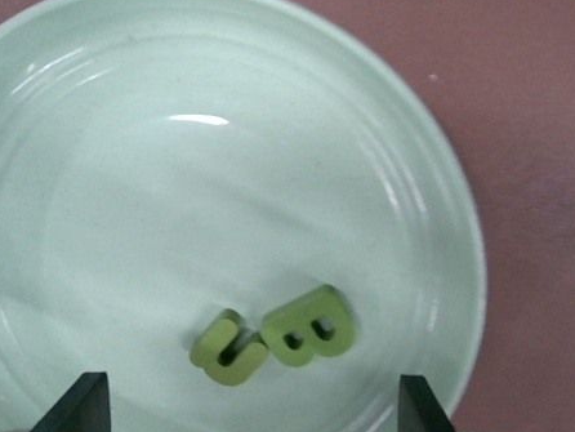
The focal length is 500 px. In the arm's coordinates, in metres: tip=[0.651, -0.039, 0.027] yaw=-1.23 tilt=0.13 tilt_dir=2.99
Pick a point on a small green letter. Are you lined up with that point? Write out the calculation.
Small green letter: pixel (308, 325)
Going straight down, the gripper lands at: (261, 366)
Offset right in the image ≈ 0.018 m
Offset up in the image ≈ 0.018 m
Image right, in the arm's axes = (cos(yaw), sin(yaw)) = (cos(-1.23), sin(-1.23)) = (0.334, -0.942)
Image up, in the arm's axes = (-sin(yaw), cos(yaw)) = (0.942, 0.334)
Move = offset right * image right + offset up * image up = 0.018 * (0.334, -0.942) + 0.018 * (0.942, 0.334) = (0.023, -0.011) m
Goal = tip + move = (0.651, -0.039) + (0.023, -0.011) = (0.674, -0.050) m
Distance to move = sqrt(0.023^2 + (-0.011)^2) = 0.025 m
Lined up (within 0.02 m)? 0.025 >= 0.02, so no
